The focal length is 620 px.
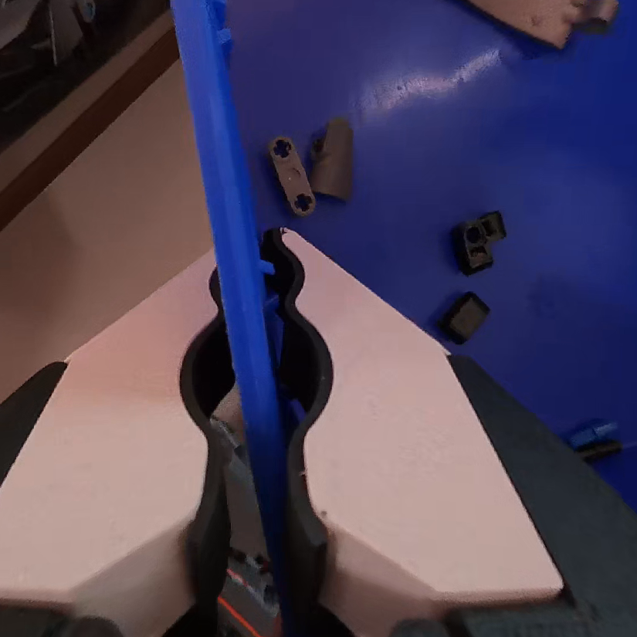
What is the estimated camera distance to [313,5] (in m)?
0.176

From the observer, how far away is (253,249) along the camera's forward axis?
3.72 inches

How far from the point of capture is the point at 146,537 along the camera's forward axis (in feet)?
0.220

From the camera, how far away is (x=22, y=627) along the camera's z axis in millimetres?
59

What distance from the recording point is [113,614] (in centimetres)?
6.4

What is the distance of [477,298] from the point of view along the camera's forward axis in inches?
7.56

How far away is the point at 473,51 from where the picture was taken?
0.619ft
